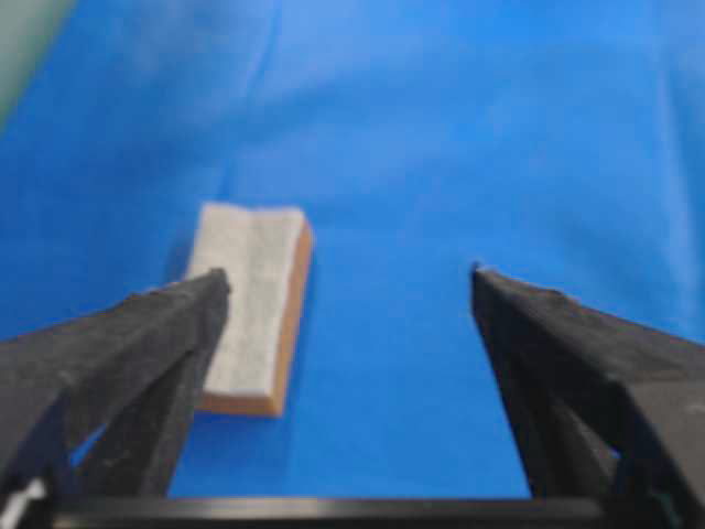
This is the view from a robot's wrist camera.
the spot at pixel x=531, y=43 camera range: 461 millimeters.
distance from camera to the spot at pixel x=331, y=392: 334 millimeters.
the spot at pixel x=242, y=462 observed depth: 319 millimeters.
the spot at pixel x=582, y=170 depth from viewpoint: 396 millimeters.
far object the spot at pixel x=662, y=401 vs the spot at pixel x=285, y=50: The spot at pixel x=285, y=50.
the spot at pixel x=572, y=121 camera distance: 418 millimeters.
